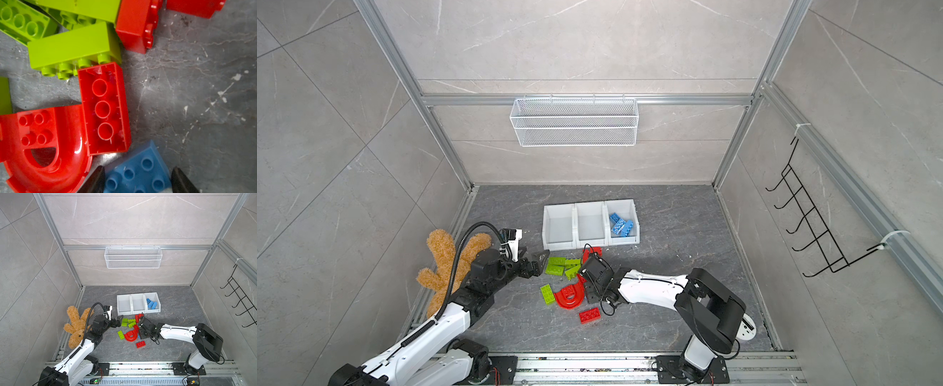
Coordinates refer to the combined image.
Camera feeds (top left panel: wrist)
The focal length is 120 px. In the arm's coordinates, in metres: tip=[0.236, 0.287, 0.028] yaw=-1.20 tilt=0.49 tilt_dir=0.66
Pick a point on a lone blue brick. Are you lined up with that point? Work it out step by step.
Lone blue brick: at (135, 179)
Going straight down, the gripper lands at: (138, 171)
Offset right in the picture ~ -0.001 m
Offset up in the picture ~ -0.004 m
Picture right, in the arm's axes = (cos(yaw), sin(yaw)) = (cos(-1.20), sin(-1.20)) = (0.362, -0.932)
Picture up, in the arm's axes = (-sin(yaw), cos(yaw)) = (0.932, 0.362)
Move = offset right * picture right + offset up * picture up = -0.001 * (0.362, -0.932) + (-0.004) * (0.932, 0.362) = (-0.004, -0.001) m
New position = tip + move = (0.236, 0.287) + (-0.004, -0.001) = (0.232, 0.286) m
Distance to move = sqrt((-0.004)**2 + (-0.001)**2) = 0.004 m
Lined up (within 0.02 m)? 0.004 < 0.02, so yes
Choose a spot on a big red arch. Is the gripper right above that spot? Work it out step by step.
Big red arch: at (49, 181)
Going straight down, the gripper lands at: (138, 171)
Offset right in the picture ~ -0.085 m
Offset up in the picture ~ -0.018 m
Picture right, in the arm's axes = (cos(yaw), sin(yaw)) = (cos(-1.20), sin(-1.20)) = (0.362, -0.932)
Picture up, in the arm's axes = (-sin(yaw), cos(yaw)) = (0.932, 0.362)
Move = offset right * picture right + offset up * picture up = -0.085 * (0.362, -0.932) + (-0.018) * (0.932, 0.362) = (-0.048, 0.073) m
New position = tip + move = (0.236, 0.287) + (-0.048, 0.073) = (0.188, 0.360) m
Distance to move = sqrt((-0.048)**2 + 0.073**2) = 0.087 m
Lined up (within 0.02 m)? 0.087 >= 0.02, so no
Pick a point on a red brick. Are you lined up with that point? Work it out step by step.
Red brick: at (104, 109)
Going straight down, the gripper lands at: (138, 171)
Offset right in the picture ~ -0.027 m
Offset up in the picture ~ 0.046 m
Picture right, in the arm's axes = (cos(yaw), sin(yaw)) = (cos(-1.20), sin(-1.20)) = (0.362, -0.932)
Picture up, in the arm's axes = (-sin(yaw), cos(yaw)) = (0.932, 0.362)
Move = offset right * picture right + offset up * picture up = -0.027 * (0.362, -0.932) + 0.046 * (0.932, 0.362) = (0.033, 0.042) m
New position = tip + move = (0.236, 0.287) + (0.033, 0.042) = (0.269, 0.329) m
Distance to move = sqrt(0.033**2 + 0.042**2) = 0.053 m
Lined up (within 0.02 m)? 0.053 >= 0.02, so no
